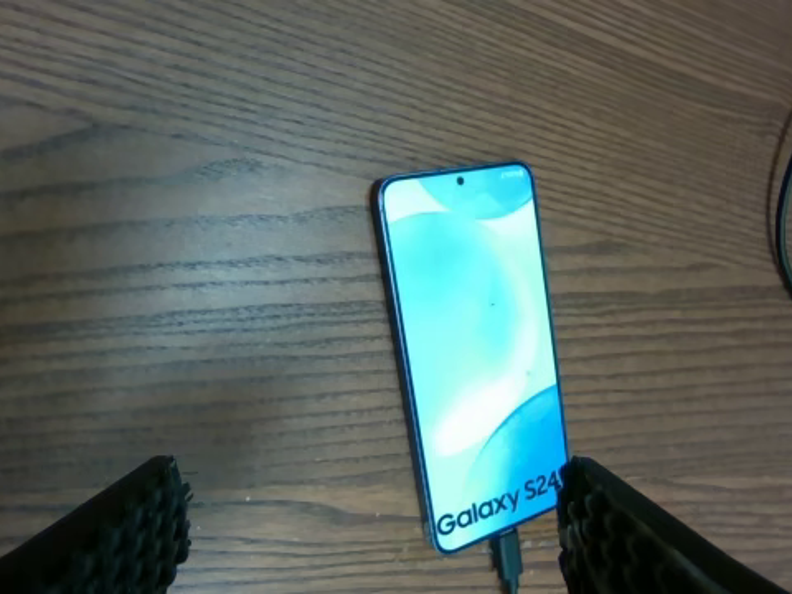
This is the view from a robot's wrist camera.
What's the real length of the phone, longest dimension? Estimated 159 mm.
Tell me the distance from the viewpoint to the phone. Approximately 226 mm.
